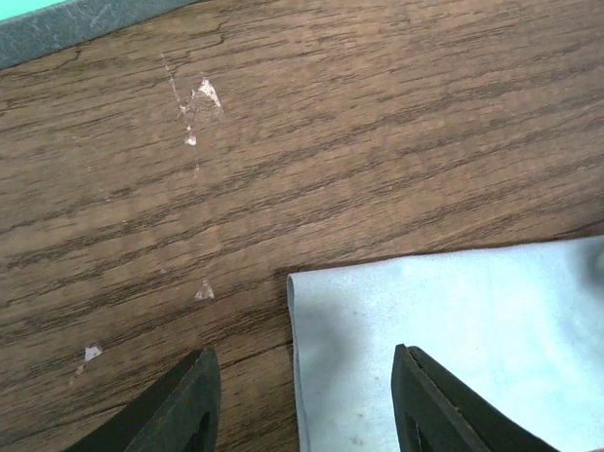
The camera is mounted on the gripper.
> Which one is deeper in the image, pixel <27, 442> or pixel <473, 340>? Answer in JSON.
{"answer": "pixel <473, 340>"}
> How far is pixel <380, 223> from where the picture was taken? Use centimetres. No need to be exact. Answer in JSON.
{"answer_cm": 13}
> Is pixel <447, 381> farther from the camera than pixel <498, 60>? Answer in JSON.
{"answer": false}
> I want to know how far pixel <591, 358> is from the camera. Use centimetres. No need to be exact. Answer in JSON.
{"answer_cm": 13}
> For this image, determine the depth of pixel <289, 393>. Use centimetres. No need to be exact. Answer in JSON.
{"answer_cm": 11}
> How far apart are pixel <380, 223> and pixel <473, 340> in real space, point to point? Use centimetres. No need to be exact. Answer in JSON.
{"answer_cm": 5}
